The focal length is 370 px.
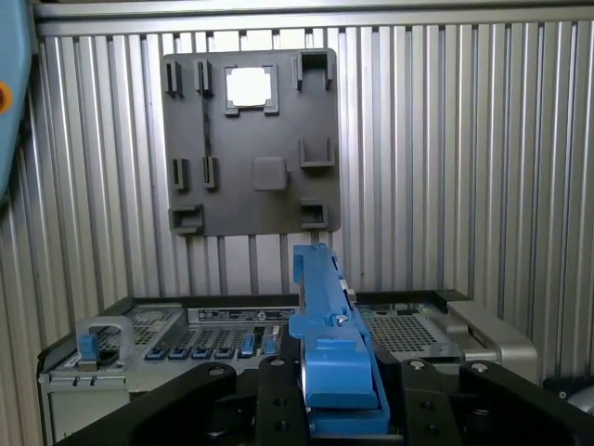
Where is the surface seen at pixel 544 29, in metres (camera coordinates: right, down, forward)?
(0.301, -0.242, 0.442)

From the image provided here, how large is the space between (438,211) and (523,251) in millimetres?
119

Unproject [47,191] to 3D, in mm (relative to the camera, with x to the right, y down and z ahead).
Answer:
(-307, -45, 448)

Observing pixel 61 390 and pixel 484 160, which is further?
pixel 484 160

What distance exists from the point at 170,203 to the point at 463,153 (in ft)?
1.194

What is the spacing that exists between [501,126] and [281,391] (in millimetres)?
465

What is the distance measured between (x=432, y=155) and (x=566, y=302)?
254 millimetres

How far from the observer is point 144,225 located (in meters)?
0.455

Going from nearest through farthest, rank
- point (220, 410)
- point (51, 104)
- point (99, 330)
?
point (220, 410) → point (99, 330) → point (51, 104)

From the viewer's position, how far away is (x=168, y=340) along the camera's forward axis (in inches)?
14.93

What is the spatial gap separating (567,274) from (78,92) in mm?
648

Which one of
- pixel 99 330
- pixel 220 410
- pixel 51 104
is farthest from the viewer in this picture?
pixel 51 104

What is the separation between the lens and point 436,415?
8.5cm

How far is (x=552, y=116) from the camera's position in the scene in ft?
1.467

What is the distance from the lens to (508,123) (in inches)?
17.72

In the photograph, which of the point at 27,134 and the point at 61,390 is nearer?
the point at 61,390

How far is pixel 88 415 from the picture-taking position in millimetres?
304

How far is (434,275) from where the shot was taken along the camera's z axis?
1.514 feet

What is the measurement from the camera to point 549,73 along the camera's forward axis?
17.48 inches

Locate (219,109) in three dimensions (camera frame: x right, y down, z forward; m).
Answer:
(-0.092, -0.141, 0.436)

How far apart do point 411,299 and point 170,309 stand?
295 mm

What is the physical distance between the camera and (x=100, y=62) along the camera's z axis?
440 mm
